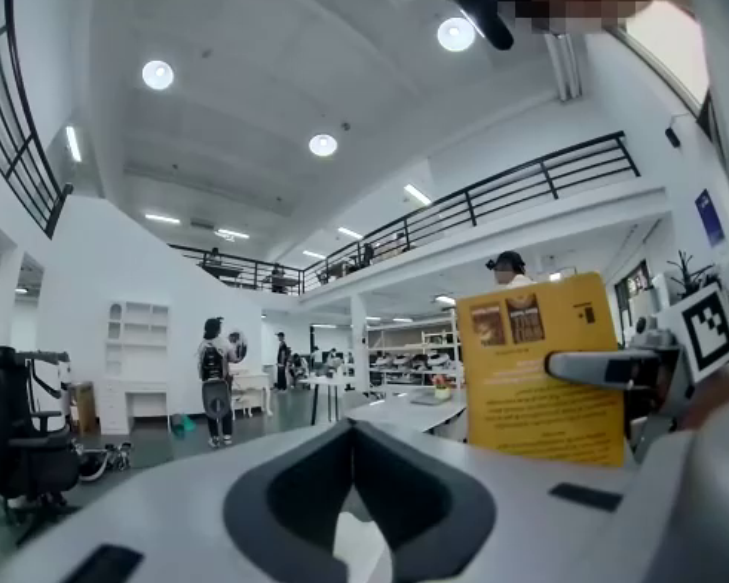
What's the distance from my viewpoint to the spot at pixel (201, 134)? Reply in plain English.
395cm from the camera.
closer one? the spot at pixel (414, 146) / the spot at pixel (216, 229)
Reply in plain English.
Closer: the spot at pixel (414, 146)
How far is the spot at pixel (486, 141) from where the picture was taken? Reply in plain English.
Somewhere near 346cm.
